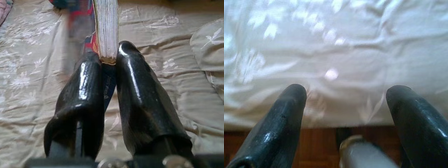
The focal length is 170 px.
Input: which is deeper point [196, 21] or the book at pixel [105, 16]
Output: Point [196, 21]
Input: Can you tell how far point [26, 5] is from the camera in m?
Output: About 1.03 meters
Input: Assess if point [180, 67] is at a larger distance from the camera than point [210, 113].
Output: Yep
